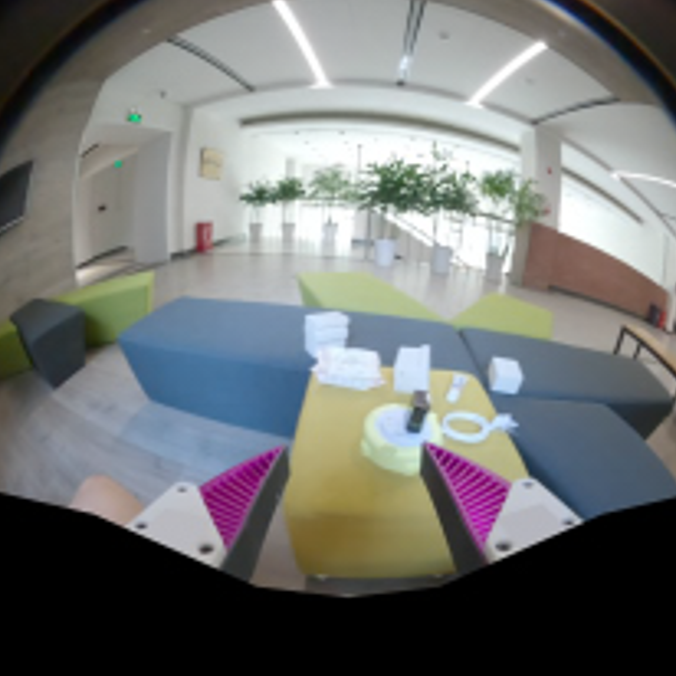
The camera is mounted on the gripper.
From this vantage point, how far off is the yellow table at (326, 513)?
0.351 m
What's the camera depth reading for the white block at (411, 369)?
0.580 m
Nearer to camera: the surface at (333, 480), or the surface at (257, 411)?
The surface at (333, 480)
The surface at (336, 444) vs the surface at (208, 247): is the first one farther from the camera? Answer yes or no.
No
